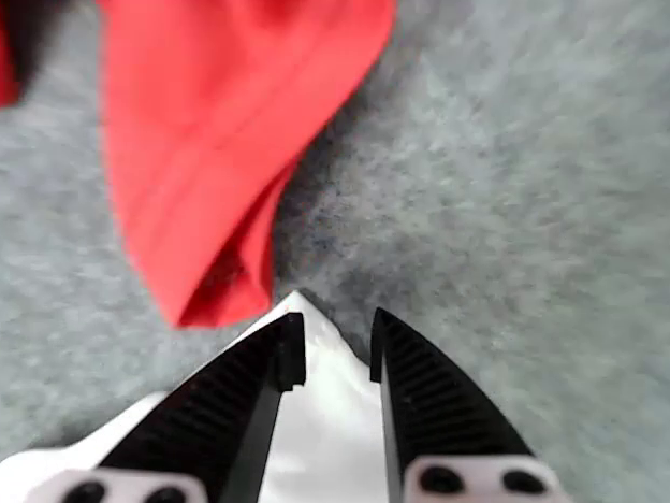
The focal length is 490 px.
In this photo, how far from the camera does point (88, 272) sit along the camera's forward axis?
0.13 m

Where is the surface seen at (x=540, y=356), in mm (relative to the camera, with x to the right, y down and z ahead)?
(58, 30, 141)

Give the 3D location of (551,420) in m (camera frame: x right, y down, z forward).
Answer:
(0.066, 0.052, 0.152)

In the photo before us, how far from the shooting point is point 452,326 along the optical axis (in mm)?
135

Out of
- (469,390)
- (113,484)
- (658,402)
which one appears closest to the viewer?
(113,484)

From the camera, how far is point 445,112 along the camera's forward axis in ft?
0.36

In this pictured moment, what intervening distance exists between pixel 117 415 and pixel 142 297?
0.151 ft

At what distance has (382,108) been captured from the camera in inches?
4.27

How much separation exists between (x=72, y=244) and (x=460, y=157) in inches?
3.90

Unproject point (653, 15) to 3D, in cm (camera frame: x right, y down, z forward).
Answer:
(6.6, -4.9, 10.2)

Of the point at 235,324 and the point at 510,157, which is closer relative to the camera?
the point at 510,157

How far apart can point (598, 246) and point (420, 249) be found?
4.5 cm

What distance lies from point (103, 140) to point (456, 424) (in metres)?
0.10

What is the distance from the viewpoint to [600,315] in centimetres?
13.5

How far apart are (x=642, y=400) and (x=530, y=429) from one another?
34 millimetres

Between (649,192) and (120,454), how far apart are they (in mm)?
127

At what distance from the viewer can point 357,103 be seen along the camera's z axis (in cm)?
10.8

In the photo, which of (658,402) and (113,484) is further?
(658,402)

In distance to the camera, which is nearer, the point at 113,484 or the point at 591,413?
the point at 113,484

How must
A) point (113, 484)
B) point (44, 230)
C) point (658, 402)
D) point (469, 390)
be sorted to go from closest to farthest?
point (113, 484), point (469, 390), point (44, 230), point (658, 402)

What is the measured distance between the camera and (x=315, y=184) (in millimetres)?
116

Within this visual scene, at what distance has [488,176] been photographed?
0.380 feet

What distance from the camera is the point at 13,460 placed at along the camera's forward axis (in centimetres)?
16.2
